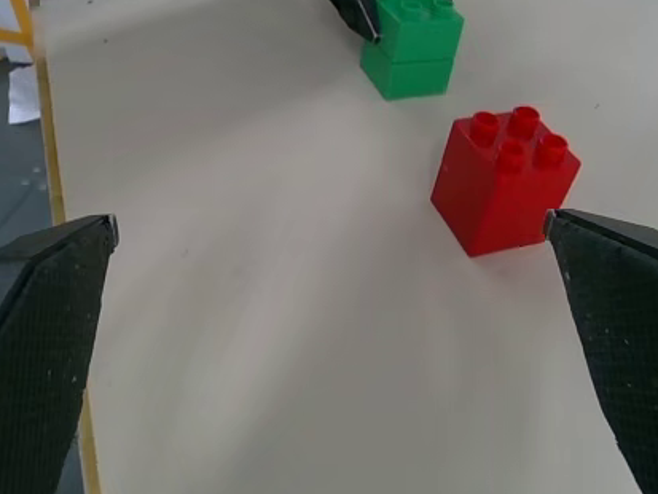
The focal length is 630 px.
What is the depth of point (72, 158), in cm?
23.9
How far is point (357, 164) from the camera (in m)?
0.250
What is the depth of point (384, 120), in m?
0.274
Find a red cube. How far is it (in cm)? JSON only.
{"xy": [509, 171], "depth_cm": 19.4}
